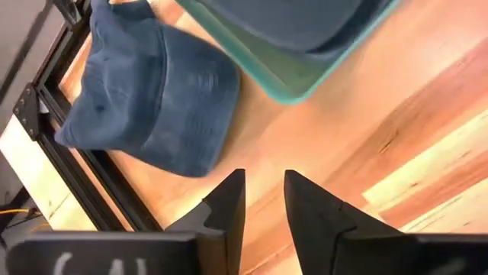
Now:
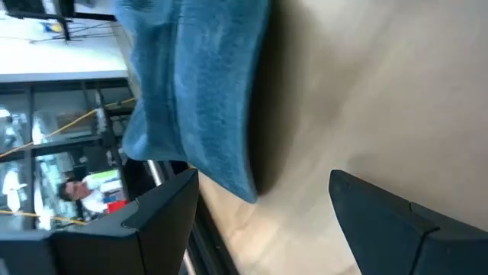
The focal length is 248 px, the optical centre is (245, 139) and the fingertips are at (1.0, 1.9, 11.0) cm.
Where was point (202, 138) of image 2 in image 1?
[182, 136]
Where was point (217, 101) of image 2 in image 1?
[208, 118]
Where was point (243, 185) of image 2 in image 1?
[209, 165]
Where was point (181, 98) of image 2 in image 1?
[168, 111]
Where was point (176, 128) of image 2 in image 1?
[151, 127]
